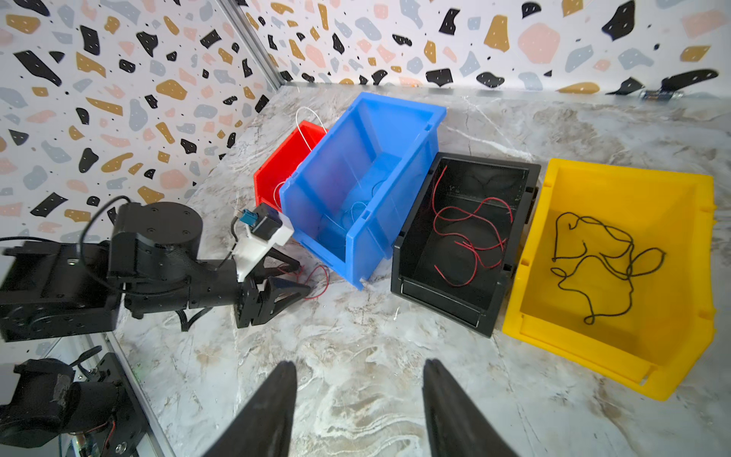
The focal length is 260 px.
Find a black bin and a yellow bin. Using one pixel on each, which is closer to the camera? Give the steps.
Black bin: pixel (476, 178), depth ≈ 34.0 cm
Yellow bin: pixel (643, 348), depth ≈ 23.4 cm
Depths: 23.4 < 34.0
Answer: yellow bin
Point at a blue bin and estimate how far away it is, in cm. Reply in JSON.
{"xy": [348, 194], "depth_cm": 46.0}
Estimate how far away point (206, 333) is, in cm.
44.1
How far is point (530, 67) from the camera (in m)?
0.434
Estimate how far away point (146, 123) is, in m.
0.613
